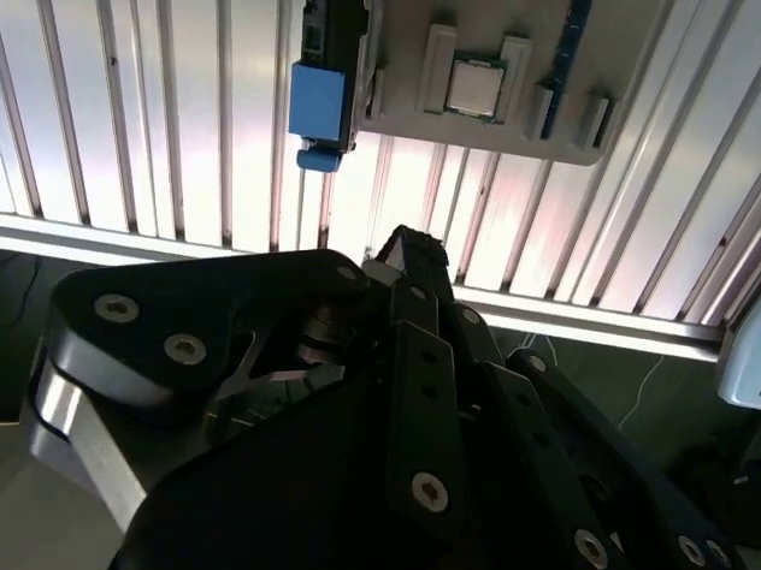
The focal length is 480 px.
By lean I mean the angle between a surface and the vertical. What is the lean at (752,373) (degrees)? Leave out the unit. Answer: 88
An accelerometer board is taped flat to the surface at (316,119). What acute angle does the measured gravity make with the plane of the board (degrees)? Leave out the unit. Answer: 87
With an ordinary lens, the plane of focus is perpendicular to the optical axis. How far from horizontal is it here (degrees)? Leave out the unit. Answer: 32
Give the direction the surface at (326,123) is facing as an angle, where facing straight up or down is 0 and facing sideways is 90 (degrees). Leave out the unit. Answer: 3
